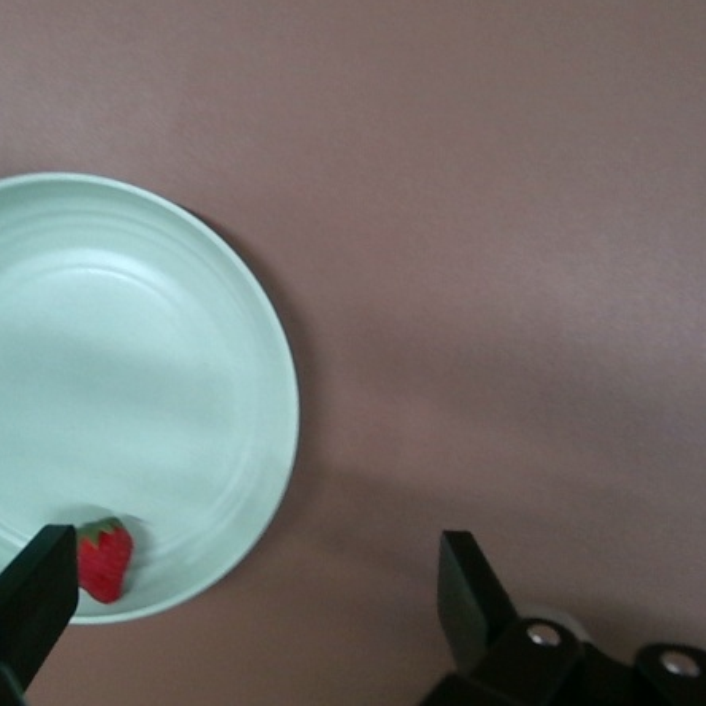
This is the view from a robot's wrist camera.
Would pulling the red strawberry at column 104, row 539 to the left bring it closer to the centre of the photo? no
Suppose the image is rotated 180 degrees. Which of the red strawberry at column 104, row 539 or the plate itself would end up nearer the top edge? the red strawberry
